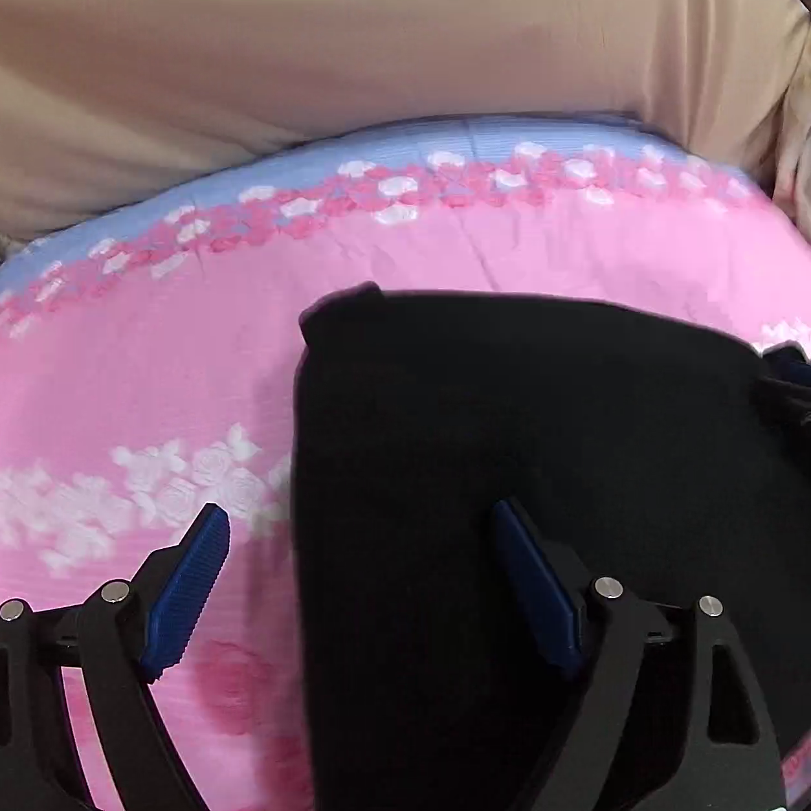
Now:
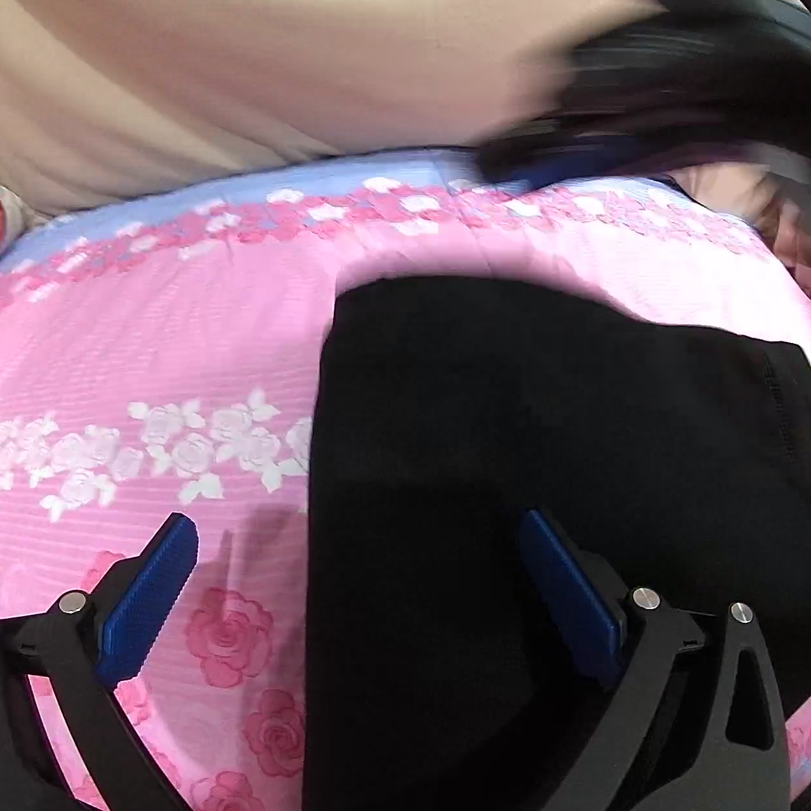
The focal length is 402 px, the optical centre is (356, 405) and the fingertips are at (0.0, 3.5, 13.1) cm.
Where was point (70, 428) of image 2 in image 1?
[60, 477]
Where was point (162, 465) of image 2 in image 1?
[149, 513]
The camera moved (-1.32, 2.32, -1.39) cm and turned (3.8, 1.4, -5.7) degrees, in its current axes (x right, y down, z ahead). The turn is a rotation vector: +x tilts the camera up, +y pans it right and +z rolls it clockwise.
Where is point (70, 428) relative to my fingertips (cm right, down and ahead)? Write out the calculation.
Match in image 1: (60, 477)
Lens distortion: too large to triangulate
Depth ≈ 19.0 cm
Right of the camera ≈ -16.6 cm
Down from the camera ≈ 1.4 cm
From the fingertips = (right, down, depth) - fingertips = (-16.6, 1.4, 19.0) - (0.0, 3.5, 13.1) = (-16.6, -2.1, 5.9) cm
Would closing now pinch that exact spot? no
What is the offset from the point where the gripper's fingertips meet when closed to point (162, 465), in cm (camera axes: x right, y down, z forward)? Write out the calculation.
Match in image 1: (149, 513)
Lens distortion: too large to triangulate
Depth ≈ 17.1 cm
Right of the camera ≈ -9.1 cm
Down from the camera ≈ 2.8 cm
From the fingertips = (right, down, depth) - fingertips = (-9.1, 2.8, 17.1) - (0.0, 3.5, 13.1) = (-9.1, -0.7, 4.0) cm
Would closing now pinch that exact spot? no
